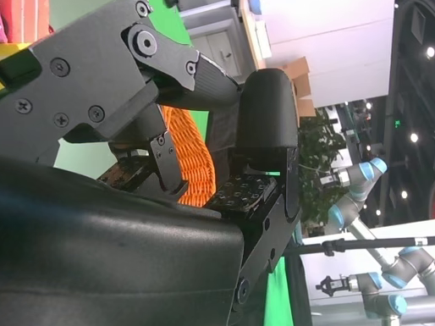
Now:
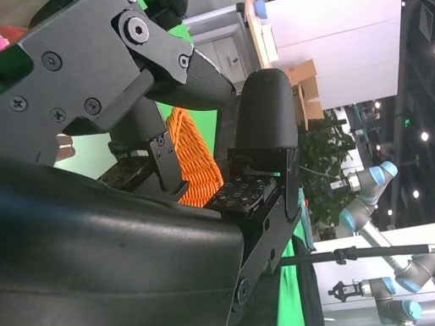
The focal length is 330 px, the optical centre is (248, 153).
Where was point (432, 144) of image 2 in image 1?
[421, 145]
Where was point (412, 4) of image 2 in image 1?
[405, 7]
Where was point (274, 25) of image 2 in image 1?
[268, 22]
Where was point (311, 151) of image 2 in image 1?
[302, 149]
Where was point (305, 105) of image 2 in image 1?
[297, 103]
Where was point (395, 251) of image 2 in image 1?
[382, 243]
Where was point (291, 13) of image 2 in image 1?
[285, 9]
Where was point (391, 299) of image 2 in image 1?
[377, 294]
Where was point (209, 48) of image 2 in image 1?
[203, 43]
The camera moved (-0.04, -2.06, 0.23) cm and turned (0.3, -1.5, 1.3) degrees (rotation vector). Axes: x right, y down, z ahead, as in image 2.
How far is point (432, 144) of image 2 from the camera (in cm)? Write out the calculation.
In image 1: (421, 145)
Lens distortion: small
Without the rotation = (421, 145) rotated by (-0.3, 1.5, -1.3) degrees = (432, 143)
Disparity in y = 143 - 144 = -1 px, too small to triangulate
Depth by eye ≈ 498.1 cm
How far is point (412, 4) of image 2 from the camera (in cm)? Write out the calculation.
In image 1: (405, 7)
Lens distortion: small
Without the rotation = (405, 7) rotated by (-0.3, 1.5, -1.3) degrees = (412, 4)
Disparity in x = 412 - 412 = 0 px, too small to triangulate
Depth by eye ≈ 435.4 cm
